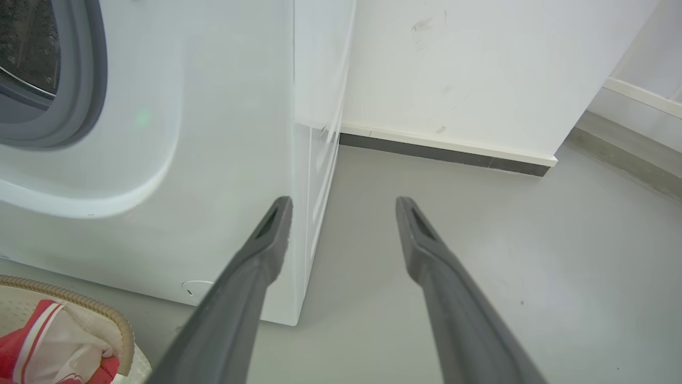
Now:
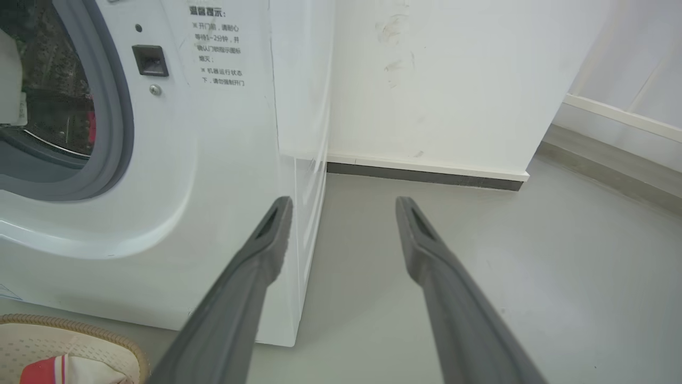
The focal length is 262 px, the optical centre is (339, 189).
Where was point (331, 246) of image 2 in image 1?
[340, 222]
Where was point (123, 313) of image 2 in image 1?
[113, 279]
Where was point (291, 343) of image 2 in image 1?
[293, 322]
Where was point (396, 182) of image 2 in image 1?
[412, 159]
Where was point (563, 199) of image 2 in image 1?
[590, 189]
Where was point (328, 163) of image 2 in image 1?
[341, 134]
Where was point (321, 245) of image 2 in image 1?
[329, 220]
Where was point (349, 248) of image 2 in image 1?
[359, 225]
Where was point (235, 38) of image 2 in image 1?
out of view
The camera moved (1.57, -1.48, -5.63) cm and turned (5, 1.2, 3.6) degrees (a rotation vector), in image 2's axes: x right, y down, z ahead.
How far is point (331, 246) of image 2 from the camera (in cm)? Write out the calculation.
Same point in image 1: (340, 222)
Lens distortion: small
With the camera's turn undone = (340, 222) rotated by (-5, -1.2, -3.6) degrees = (337, 246)
Shift in x = 337 - 331 = 6 px, too small to triangulate
Estimated depth ≈ 69.1 cm
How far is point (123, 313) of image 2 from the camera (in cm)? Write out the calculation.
Same point in image 1: (113, 279)
Lens distortion: too large to triangulate
Estimated depth ≈ 44.0 cm
